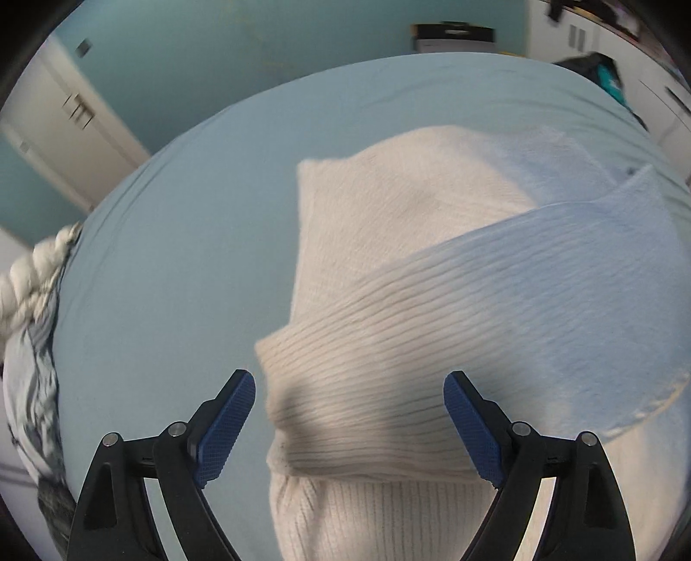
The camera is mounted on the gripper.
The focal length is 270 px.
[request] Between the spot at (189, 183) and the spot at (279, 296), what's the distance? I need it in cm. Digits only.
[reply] 27.4
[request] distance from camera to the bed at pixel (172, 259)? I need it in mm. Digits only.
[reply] 278
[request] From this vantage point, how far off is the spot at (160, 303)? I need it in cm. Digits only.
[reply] 25.8
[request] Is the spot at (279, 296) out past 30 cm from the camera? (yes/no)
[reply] no
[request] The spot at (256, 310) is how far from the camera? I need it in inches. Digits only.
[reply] 8.8
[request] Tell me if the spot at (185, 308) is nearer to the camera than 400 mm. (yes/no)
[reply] yes
